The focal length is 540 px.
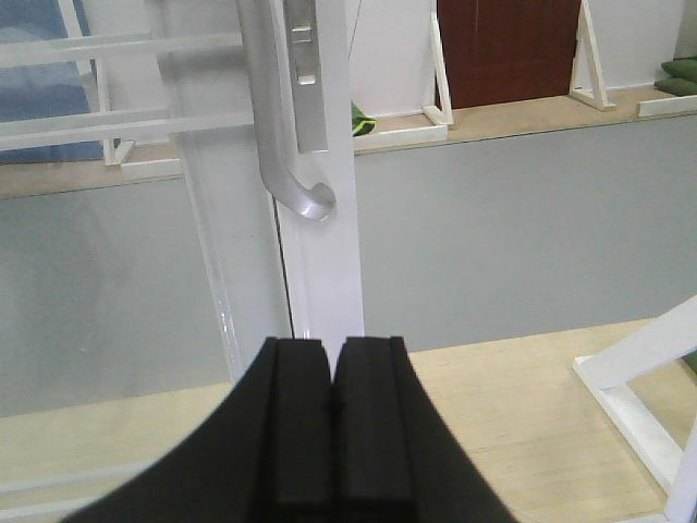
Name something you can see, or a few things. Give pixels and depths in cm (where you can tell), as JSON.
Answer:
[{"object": "dark red door", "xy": [508, 48]}, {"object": "handle", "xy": [272, 121], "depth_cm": 41.9}]

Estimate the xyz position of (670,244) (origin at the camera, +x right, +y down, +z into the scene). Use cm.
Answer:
(108.5, 2.2, 180.1)

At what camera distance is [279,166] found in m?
0.436

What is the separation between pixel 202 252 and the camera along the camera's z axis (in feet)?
1.729

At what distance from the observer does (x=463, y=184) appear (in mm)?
2362

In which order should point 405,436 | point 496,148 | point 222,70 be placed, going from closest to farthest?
point 405,436, point 222,70, point 496,148

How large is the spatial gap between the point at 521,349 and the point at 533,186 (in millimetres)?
1085

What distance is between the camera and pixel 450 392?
126.4 centimetres

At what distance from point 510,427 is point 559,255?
0.807 meters

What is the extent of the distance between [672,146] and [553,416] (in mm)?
1886

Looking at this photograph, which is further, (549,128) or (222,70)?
(549,128)

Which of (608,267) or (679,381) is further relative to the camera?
(608,267)

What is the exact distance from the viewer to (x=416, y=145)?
2.833m

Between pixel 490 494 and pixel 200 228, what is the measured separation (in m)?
0.463

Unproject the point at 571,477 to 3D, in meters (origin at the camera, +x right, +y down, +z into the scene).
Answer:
(0.445, 0.462, 1.054)

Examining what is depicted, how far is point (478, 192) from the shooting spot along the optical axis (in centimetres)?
228.1

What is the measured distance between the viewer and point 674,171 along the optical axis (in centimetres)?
227.9

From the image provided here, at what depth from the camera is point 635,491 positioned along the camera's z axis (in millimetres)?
1019
